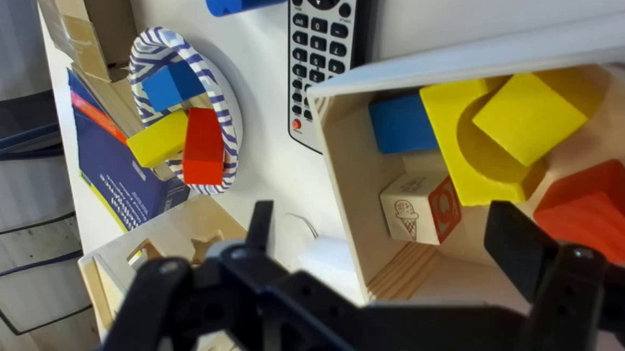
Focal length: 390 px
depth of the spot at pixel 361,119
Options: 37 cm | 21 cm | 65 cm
21 cm

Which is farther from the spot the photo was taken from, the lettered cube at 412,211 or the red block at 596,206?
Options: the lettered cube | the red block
the lettered cube

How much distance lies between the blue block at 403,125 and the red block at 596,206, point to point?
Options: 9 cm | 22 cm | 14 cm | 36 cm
9 cm

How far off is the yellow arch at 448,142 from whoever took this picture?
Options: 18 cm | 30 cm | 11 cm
18 cm

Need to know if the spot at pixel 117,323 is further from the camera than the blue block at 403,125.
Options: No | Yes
No

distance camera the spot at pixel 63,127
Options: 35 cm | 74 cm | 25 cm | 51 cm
74 cm

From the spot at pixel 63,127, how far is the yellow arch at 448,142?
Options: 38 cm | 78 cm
78 cm

